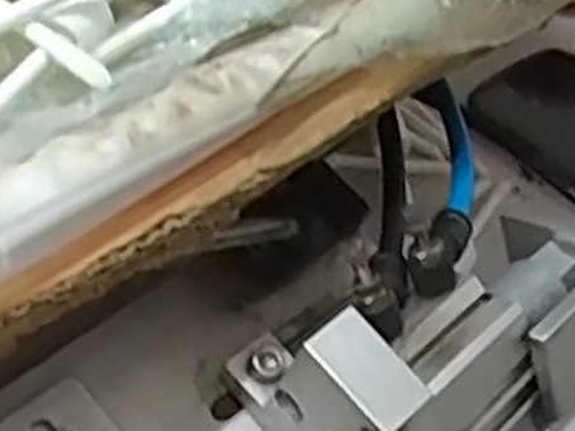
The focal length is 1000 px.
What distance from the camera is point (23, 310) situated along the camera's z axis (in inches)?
10.17

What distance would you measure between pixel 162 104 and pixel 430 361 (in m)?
0.11

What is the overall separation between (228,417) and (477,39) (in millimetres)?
153

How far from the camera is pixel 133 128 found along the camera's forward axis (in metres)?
0.28

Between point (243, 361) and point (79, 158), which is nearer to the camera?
point (79, 158)

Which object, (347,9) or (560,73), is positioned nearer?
(347,9)

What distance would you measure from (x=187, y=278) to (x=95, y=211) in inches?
4.02

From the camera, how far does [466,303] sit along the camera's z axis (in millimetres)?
316

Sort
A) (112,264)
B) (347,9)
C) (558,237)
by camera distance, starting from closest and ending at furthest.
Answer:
(112,264) < (347,9) < (558,237)

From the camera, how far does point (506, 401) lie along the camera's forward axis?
322mm

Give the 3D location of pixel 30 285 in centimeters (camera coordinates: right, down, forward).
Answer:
(-6.4, 1.7, 25.9)

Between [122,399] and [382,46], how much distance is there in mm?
143

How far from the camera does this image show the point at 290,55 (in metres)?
0.30

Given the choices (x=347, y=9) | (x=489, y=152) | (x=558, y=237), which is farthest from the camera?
(x=489, y=152)

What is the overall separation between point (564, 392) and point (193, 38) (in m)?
0.17

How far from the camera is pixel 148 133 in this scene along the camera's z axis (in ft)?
0.92

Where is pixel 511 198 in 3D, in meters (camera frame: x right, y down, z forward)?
(0.111, -0.008, 0.487)

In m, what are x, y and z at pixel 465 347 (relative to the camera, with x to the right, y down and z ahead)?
(0.054, 0.040, 0.299)

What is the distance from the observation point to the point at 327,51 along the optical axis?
0.31 m

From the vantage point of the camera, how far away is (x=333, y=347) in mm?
289

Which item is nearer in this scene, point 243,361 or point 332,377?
point 332,377

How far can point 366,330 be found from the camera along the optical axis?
0.962 feet

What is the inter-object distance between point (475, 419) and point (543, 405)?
0.03 m
